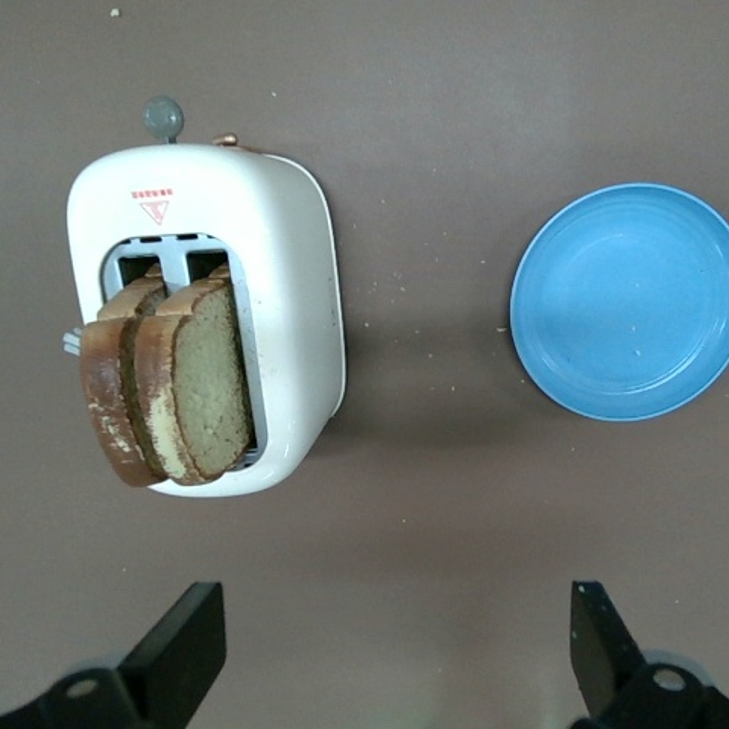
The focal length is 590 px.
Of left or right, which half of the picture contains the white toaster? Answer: Left
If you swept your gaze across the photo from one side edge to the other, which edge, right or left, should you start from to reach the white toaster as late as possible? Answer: Right
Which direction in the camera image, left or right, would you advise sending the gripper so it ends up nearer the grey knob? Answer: Left
